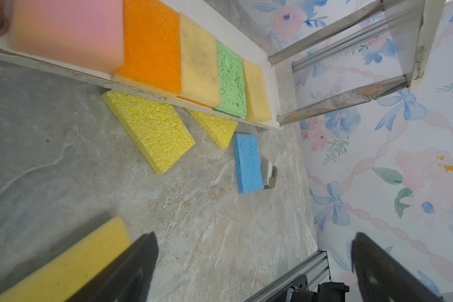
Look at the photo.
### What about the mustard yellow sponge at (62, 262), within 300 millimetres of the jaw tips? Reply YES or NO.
YES

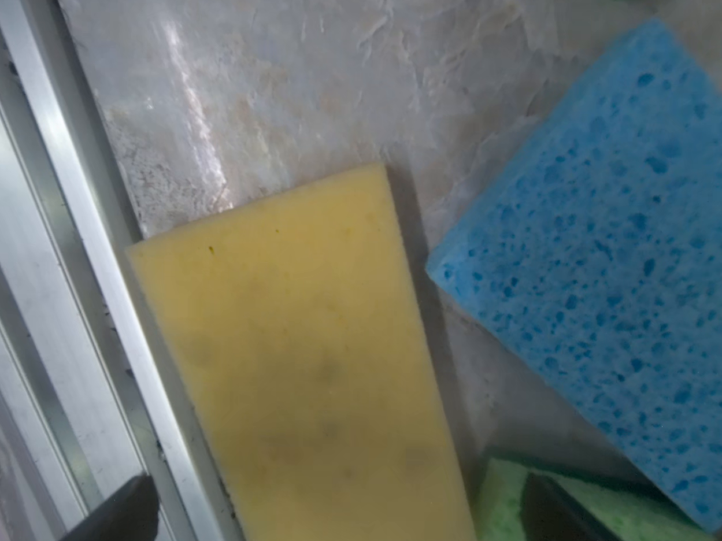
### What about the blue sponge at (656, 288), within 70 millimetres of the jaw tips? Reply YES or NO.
NO

